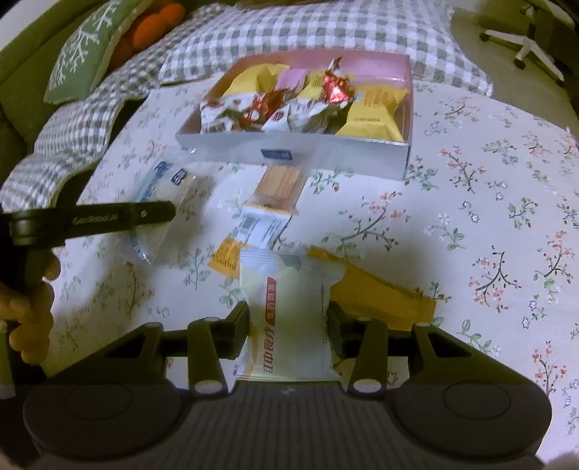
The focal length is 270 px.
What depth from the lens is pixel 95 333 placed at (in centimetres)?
22.7

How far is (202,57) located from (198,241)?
36.2cm

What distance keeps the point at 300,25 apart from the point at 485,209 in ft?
1.208

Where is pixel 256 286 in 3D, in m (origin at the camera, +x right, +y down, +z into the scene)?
(-0.015, 0.020, 0.126)

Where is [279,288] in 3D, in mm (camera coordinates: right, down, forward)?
(-4, 20, 125)

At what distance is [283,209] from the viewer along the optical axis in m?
0.239

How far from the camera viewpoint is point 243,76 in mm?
296

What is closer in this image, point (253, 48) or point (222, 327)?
point (222, 327)

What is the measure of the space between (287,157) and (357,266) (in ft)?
0.403

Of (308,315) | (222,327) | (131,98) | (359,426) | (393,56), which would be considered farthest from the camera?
(131,98)

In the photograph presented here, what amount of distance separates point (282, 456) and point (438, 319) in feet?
0.574

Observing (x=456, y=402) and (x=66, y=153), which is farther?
(x=66, y=153)

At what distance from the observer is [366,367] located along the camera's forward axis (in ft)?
0.207

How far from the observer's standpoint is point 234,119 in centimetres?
26.9

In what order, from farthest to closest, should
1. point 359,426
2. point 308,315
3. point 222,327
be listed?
point 308,315 → point 222,327 → point 359,426

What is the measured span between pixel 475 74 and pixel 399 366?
1.303 feet

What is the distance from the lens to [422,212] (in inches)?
8.22

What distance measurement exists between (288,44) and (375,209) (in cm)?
30.8

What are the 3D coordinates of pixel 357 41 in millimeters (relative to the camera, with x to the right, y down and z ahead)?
(100, -292, 293)

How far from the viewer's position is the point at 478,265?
0.583ft

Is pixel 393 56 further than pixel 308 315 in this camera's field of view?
Yes

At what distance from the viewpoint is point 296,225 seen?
230 millimetres

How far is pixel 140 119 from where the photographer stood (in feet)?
1.289
